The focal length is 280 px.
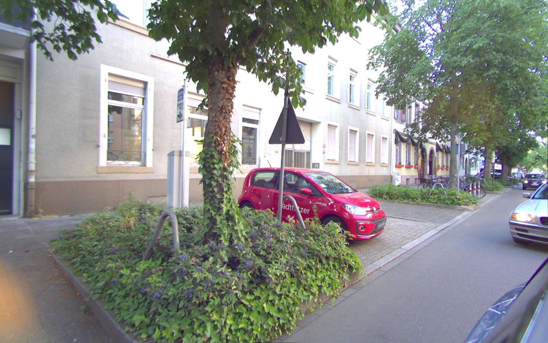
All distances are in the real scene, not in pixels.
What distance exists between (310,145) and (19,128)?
471 inches

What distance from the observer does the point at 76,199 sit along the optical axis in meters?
7.15

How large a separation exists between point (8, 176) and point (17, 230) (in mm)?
2167

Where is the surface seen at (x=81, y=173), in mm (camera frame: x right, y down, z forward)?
(-4864, 122, 7281)

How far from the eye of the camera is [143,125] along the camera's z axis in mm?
8598

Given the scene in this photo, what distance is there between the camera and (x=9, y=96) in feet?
22.1

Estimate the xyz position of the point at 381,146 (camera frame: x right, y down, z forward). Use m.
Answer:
(8.09, -1.54, 20.69)

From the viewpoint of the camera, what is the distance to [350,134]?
58.3 ft

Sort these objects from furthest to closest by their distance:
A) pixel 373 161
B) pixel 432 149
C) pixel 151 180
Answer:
1. pixel 432 149
2. pixel 373 161
3. pixel 151 180

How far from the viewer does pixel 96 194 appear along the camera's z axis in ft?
24.5

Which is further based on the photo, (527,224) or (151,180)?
(151,180)

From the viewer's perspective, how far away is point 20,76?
266 inches

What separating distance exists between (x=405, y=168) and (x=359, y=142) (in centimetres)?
877

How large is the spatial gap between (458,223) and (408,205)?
3.34 meters

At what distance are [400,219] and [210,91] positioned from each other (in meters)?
7.26

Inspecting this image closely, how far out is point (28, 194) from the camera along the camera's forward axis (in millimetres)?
6482

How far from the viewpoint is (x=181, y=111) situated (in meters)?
13.8

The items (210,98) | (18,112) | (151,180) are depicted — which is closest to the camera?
(210,98)

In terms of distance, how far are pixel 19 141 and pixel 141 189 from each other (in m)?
2.97

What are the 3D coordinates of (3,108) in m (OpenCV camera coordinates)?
(-6.28, -1.36, 6.66)

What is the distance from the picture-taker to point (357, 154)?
59.9 feet

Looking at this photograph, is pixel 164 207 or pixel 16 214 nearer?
pixel 164 207

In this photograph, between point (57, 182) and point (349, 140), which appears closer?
point (57, 182)
